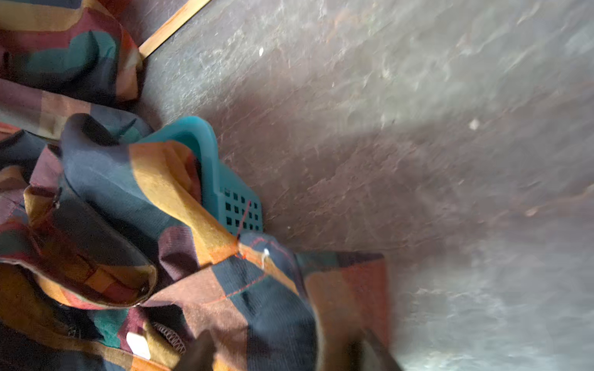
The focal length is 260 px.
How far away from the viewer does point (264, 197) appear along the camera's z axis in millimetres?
276

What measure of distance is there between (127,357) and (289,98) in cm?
25.0

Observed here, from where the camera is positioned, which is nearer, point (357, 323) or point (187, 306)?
point (357, 323)

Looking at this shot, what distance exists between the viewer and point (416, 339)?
19.0cm

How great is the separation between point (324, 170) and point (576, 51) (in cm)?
18.1

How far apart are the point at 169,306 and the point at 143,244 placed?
0.039 metres

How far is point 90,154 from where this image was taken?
0.425ft

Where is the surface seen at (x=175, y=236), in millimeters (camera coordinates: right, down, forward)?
(-71, 28, 144)

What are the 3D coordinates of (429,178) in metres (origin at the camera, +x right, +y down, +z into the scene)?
(0.101, -0.005, 0.207)

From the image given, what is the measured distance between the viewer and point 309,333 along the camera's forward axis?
10.4 centimetres

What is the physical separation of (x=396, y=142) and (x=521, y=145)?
79mm

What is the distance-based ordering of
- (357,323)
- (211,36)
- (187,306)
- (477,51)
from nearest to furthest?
(357,323) < (187,306) < (477,51) < (211,36)

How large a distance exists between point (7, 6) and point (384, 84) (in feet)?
1.683

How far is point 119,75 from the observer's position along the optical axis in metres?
0.399

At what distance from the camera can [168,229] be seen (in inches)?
5.77

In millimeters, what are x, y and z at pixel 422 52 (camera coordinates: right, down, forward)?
(104, -103, 228)

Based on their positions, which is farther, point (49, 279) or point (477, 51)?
point (477, 51)

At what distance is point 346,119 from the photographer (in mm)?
249

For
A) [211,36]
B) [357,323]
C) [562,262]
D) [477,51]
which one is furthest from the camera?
[211,36]

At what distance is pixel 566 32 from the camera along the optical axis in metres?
0.186

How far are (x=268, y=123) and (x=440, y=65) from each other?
16.6cm

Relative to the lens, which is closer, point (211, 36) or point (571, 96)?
point (571, 96)

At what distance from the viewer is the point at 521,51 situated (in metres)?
0.195
